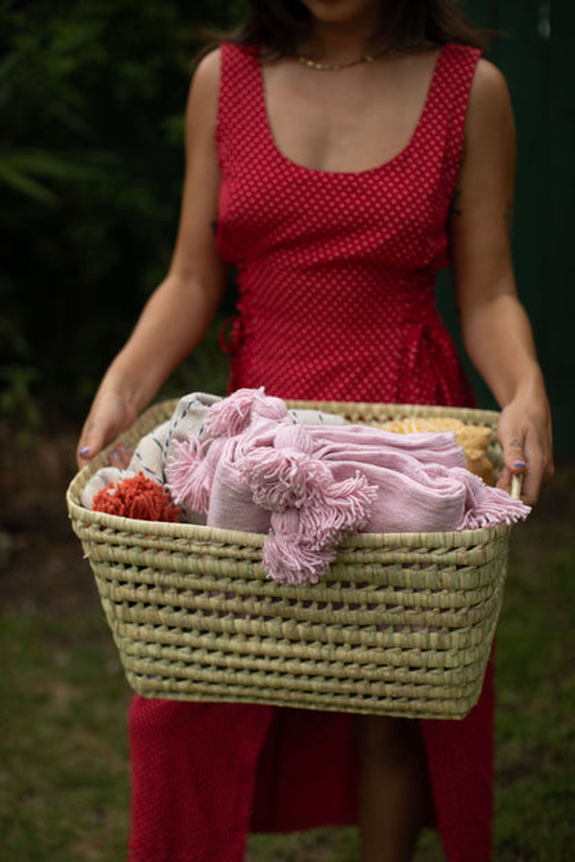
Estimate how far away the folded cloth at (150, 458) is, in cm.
137.4
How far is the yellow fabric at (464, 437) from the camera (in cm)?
148.5
